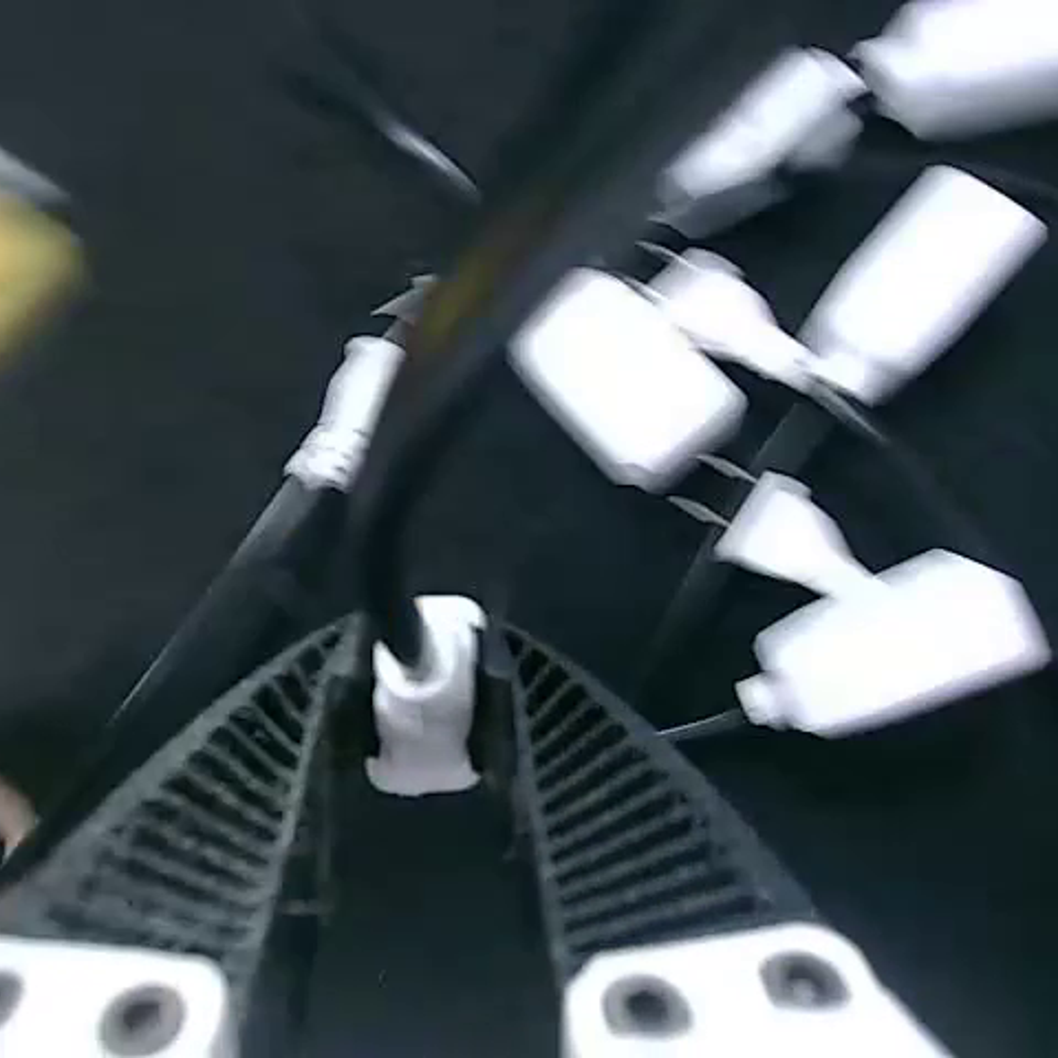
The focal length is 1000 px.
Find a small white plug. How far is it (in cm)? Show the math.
Pixel: (424, 710)
Opposite edges: (374, 693), (475, 698)
Size in the image = sqrt((475 - 374)**2 + (698 - 693)**2) = 101 px
Real size ~ 1.3 cm
Depth = focal length * real size / size in the image = 1000 * 1.3 / 101 = 12.9 cm
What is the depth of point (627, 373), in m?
0.23
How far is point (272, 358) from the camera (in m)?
0.27
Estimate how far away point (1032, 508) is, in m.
0.24
